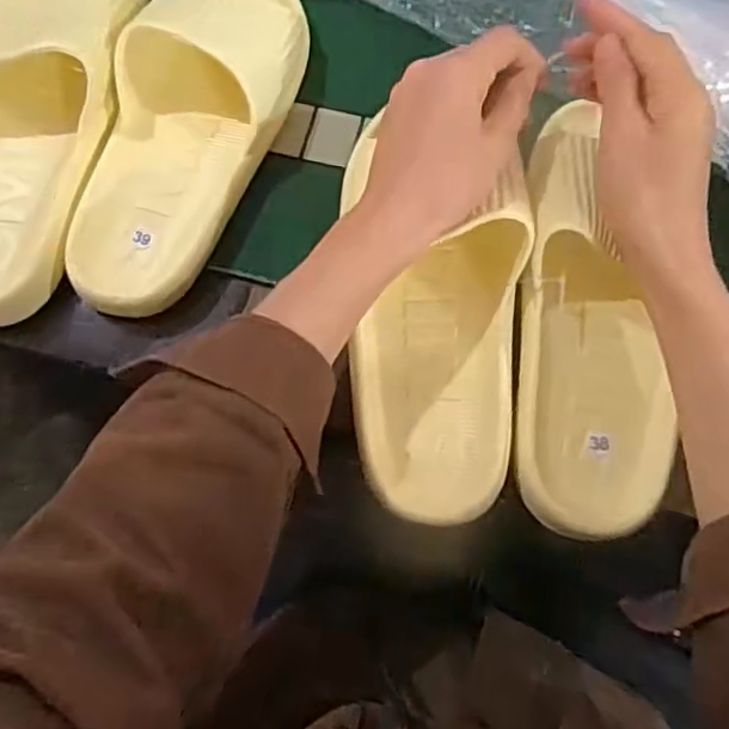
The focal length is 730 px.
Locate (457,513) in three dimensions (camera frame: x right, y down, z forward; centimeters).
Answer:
(4.6, 6.8, 37.2)

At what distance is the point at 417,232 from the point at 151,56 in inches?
7.88

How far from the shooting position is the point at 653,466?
14.97 inches

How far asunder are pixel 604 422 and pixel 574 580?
0.135m

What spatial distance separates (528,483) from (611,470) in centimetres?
4.3

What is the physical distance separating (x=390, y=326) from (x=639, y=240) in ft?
0.447

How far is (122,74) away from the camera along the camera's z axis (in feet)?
1.365

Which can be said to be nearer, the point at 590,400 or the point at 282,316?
the point at 282,316

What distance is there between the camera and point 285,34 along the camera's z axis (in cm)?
42.4

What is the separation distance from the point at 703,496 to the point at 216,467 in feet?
0.718

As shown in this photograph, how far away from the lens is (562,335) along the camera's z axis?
0.403 m

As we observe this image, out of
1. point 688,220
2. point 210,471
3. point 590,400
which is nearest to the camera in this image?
point 210,471

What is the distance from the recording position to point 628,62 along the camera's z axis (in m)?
0.350

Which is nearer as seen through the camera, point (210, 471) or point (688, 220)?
point (210, 471)

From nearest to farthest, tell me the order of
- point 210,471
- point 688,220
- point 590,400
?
point 210,471, point 688,220, point 590,400

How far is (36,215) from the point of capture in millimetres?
415

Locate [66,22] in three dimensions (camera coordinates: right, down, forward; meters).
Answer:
(-0.180, -0.211, 0.415)

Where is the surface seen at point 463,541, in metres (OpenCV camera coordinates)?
(0.065, 0.108, 0.495)

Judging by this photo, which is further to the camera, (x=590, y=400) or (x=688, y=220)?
(x=590, y=400)

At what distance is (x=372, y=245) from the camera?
0.339 m

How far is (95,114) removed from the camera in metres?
0.419

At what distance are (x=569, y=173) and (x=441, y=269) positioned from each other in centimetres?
8.7

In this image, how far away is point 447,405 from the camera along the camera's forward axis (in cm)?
39.0
